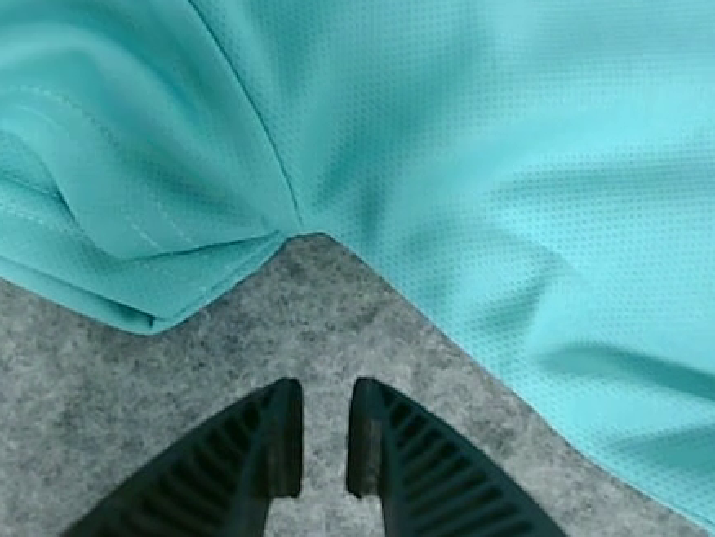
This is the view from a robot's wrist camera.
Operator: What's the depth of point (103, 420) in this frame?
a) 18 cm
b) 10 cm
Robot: a) 18 cm
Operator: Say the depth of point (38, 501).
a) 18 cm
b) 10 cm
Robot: a) 18 cm
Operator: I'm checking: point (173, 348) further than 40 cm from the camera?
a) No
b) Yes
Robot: a) No
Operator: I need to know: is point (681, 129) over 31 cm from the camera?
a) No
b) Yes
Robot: a) No
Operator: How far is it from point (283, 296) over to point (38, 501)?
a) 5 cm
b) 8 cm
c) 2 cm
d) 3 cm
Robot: b) 8 cm
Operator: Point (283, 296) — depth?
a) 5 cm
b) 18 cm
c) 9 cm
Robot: b) 18 cm
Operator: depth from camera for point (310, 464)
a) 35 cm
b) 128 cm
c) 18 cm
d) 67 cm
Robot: c) 18 cm
